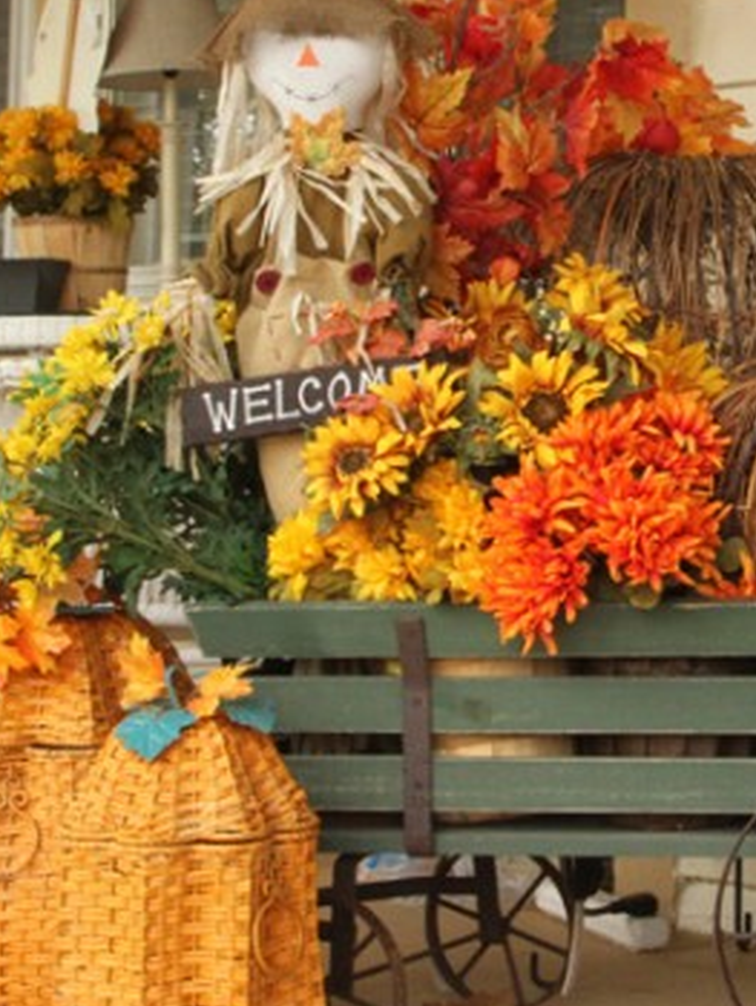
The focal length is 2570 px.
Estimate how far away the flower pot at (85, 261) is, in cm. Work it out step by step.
Opposite edges: (8, 250), (130, 250)
Actual size ≈ 21.5 cm
Size in pixels = 130 − 8 = 122 px
Depth = focal length × actual size / size in pixels = 2570 × 21.5 / 122 = 452.9 cm
